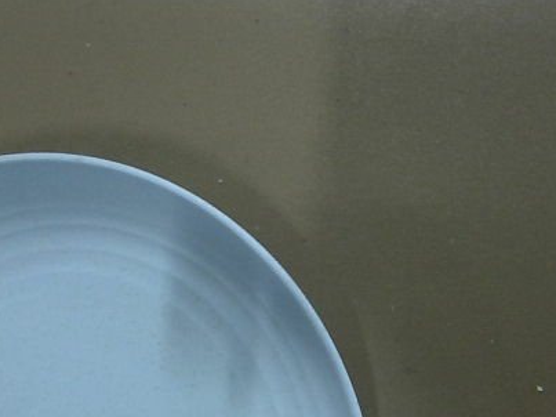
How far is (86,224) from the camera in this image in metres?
0.229

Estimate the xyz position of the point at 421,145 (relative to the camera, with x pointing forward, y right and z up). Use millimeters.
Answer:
(222, 50, 22)

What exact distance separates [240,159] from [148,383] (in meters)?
0.086

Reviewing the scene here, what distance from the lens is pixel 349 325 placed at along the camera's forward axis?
222 mm

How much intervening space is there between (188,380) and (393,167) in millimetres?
103

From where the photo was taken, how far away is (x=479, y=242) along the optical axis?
0.707ft

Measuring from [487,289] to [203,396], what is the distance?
104 millimetres

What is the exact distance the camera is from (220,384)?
0.220 metres

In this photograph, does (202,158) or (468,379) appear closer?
(468,379)

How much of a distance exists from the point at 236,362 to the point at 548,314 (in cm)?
10.6

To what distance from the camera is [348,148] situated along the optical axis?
227 millimetres

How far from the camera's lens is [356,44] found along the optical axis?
23.0 centimetres

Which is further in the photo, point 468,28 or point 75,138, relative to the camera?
point 75,138

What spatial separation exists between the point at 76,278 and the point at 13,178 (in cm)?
4.1

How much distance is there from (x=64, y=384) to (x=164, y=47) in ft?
0.423

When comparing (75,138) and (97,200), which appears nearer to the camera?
(97,200)

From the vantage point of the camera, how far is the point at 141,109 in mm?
243

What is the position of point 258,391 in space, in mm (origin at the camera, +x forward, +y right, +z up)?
(215, -6, -62)

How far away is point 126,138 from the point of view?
243 mm

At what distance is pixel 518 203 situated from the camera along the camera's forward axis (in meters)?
0.214

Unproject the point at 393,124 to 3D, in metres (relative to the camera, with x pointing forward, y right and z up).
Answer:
(0.225, 0.041, 0.030)
